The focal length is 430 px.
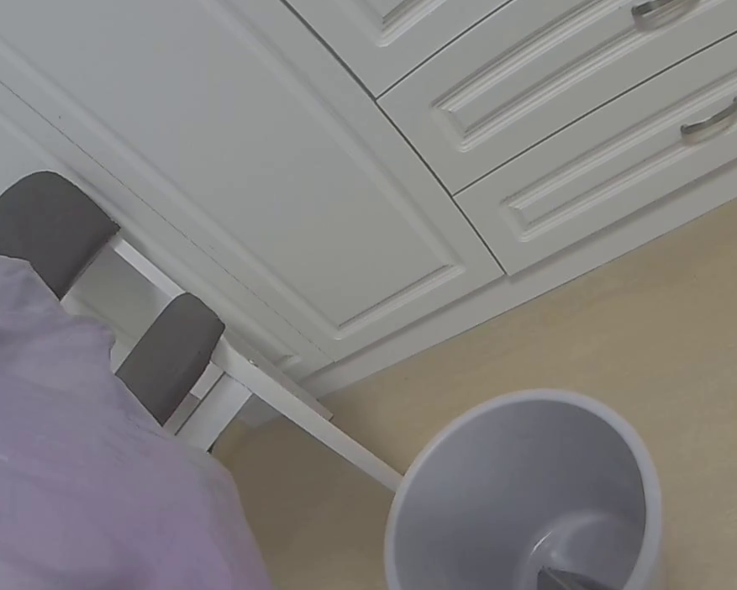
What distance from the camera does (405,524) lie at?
1.187 ft

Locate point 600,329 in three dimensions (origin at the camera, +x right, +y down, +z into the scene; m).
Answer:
(0.361, 0.046, 0.642)

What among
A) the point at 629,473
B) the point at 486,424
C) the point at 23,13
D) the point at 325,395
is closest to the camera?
the point at 629,473

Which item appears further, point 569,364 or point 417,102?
point 569,364

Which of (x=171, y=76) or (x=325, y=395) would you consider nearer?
(x=171, y=76)

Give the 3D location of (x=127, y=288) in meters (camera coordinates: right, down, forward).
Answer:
(-0.490, -0.024, 0.817)

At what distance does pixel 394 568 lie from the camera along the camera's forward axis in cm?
32.1

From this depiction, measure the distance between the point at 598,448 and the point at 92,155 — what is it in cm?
81.5

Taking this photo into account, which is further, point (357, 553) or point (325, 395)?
point (325, 395)

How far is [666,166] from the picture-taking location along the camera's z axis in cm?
59.1

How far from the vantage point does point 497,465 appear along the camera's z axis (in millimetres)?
411

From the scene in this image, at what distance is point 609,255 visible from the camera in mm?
709

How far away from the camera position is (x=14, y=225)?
59.8 centimetres

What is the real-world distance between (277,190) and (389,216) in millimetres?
181

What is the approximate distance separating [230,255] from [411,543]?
1.909 feet

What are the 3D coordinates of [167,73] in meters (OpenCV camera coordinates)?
(-0.279, -0.327, 0.566)

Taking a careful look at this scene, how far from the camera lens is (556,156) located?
610mm

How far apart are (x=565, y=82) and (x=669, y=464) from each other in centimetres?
49.3

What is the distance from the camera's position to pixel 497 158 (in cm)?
62.2

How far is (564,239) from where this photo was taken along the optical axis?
69.2 centimetres

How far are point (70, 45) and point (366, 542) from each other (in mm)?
909

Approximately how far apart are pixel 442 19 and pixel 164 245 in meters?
0.585

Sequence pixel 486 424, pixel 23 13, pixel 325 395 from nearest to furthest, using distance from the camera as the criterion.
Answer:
pixel 486 424
pixel 23 13
pixel 325 395
